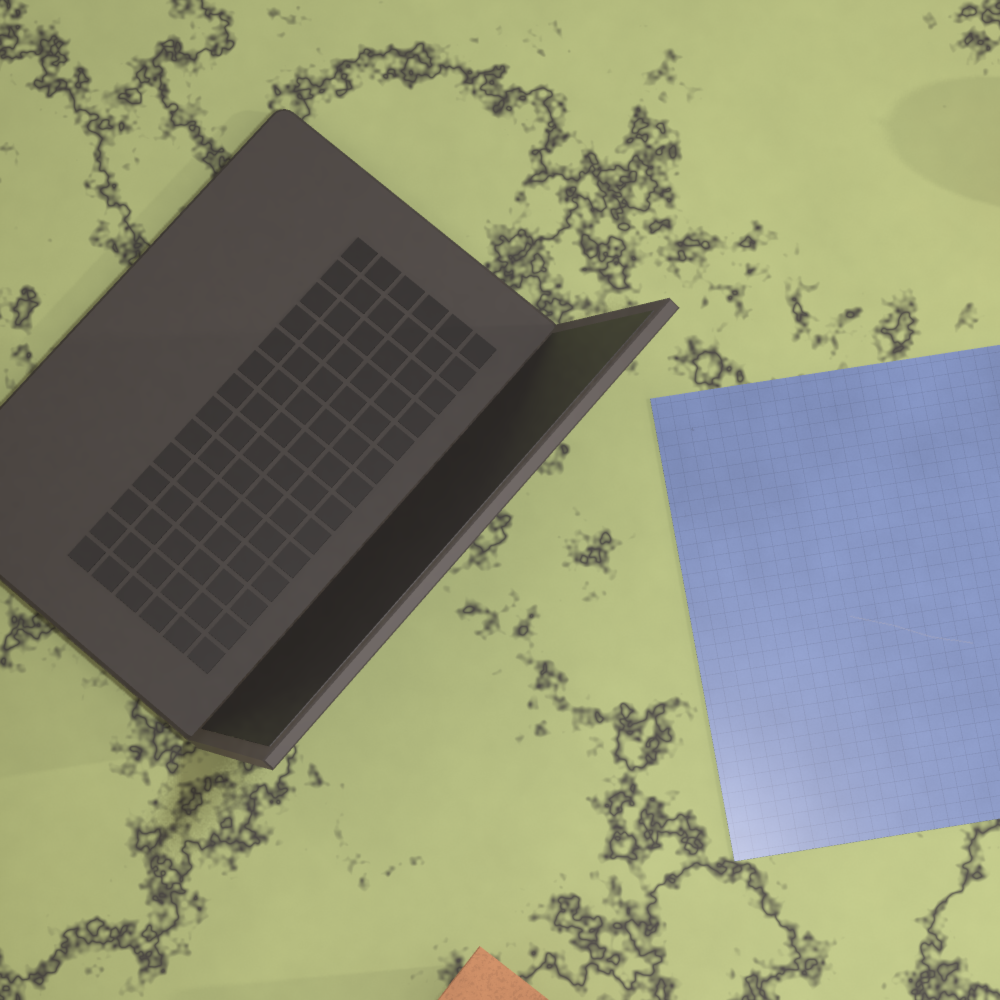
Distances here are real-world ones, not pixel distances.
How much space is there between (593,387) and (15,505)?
0.39 metres

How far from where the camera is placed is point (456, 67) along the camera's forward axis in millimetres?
2009

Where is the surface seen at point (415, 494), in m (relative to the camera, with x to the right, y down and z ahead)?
(-0.050, -0.003, 1.900)

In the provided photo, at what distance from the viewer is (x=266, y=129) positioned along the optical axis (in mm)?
1985

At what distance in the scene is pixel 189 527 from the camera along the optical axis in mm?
1917

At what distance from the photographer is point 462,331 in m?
1.95

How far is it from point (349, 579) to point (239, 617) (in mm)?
82

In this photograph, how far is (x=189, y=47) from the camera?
2.01m

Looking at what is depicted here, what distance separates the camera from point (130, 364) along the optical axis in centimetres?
194.5

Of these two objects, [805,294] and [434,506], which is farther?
[805,294]

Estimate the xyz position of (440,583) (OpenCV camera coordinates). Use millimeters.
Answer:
(-36, 50, 1923)

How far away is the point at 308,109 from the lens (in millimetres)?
2001

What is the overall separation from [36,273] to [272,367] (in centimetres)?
16.0

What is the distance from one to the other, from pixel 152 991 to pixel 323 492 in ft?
1.02

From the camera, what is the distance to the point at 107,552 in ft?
6.28
